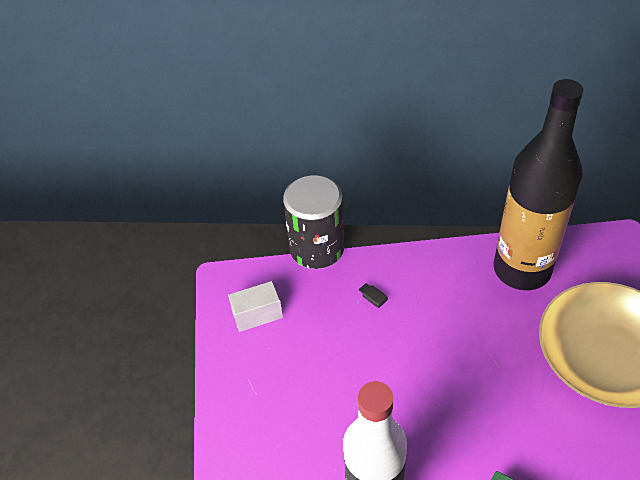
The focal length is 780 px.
distance between the bowl at (595,341) and the bottle at (541,195):
21 cm
point (27,175)/the block at (255,306) closer to camera:
the block at (255,306)
the bowl at (595,341) z-depth:
95 cm
point (312,281) depth (from camera):
103 cm
farther-by point (465,170) vs point (317,214):
47 cm
the bottle at (541,195) depth:
87 cm
point (325,166) depth:
144 cm
point (308,182) camera distance:
99 cm
